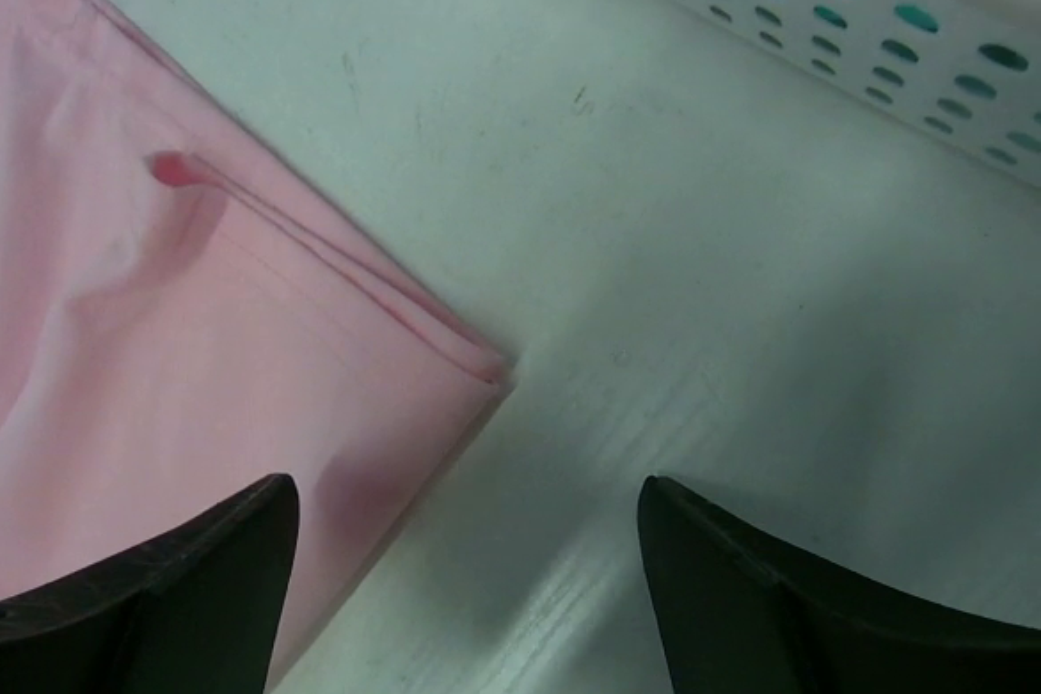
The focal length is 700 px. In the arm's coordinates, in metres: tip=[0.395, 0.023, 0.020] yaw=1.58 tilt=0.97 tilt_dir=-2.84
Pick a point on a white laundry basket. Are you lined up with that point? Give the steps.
White laundry basket: at (940, 50)
Going straight down, the gripper lands at: (485, 477)
Gap right in the picture ≈ 0.085 m
Gap up in the picture ≈ 0.063 m
Picture right, in the arm's axes = (cos(yaw), sin(yaw)) = (cos(1.58), sin(1.58)) = (-0.009, 1.000)
Picture up, in the arm's axes = (-sin(yaw), cos(yaw)) = (-1.000, -0.009)
Move = gap right × picture right + gap up × picture up = 0.085 × (-0.009, 1.000) + 0.063 × (-1.000, -0.009) = (-0.064, 0.084) m
Target = tip + move = (0.395, 0.023) + (-0.064, 0.084) = (0.331, 0.107) m
Distance to move = √((-0.064)² + 0.084²) = 0.106 m
Lined up (within 0.02 m)? 0.106 ≥ 0.02, so no
